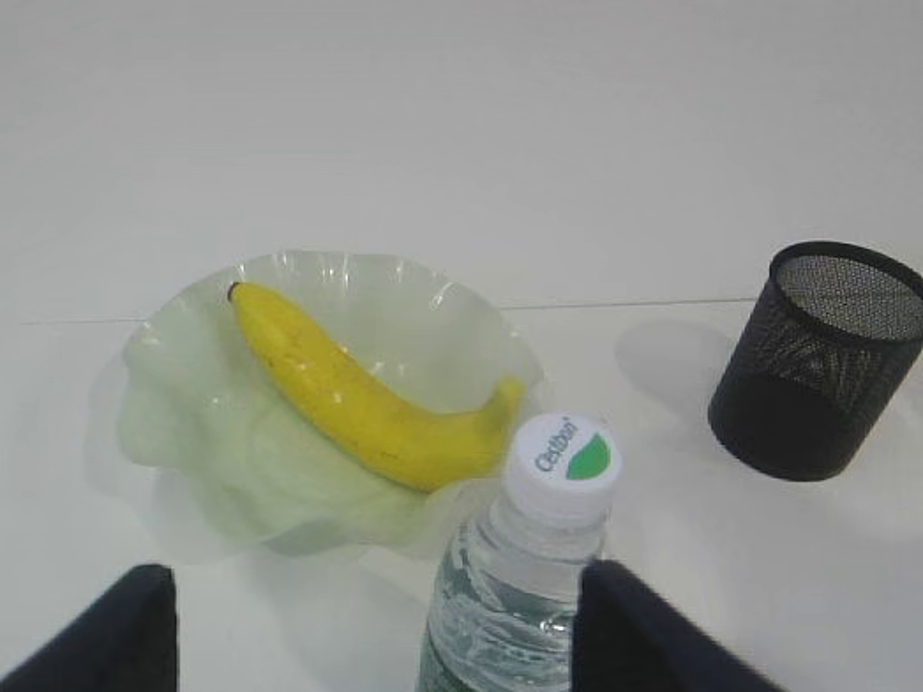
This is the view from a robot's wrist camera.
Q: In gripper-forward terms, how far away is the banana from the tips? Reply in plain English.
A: The gripper's remaining advance to be level with the banana is 29.2 cm.
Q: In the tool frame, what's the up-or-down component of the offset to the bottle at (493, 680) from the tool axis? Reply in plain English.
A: On the wrist cam picture, the bottle is away from where the fingers aim, vertically, by 11.9 cm down.
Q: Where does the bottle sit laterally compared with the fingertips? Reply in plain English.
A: Compared with the fingertips, the bottle sits off to the side by 4.1 cm right.
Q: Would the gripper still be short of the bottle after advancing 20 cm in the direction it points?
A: no
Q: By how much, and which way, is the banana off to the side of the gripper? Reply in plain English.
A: Compared with the fingertips, the banana sits off to the side by 2.7 cm right.
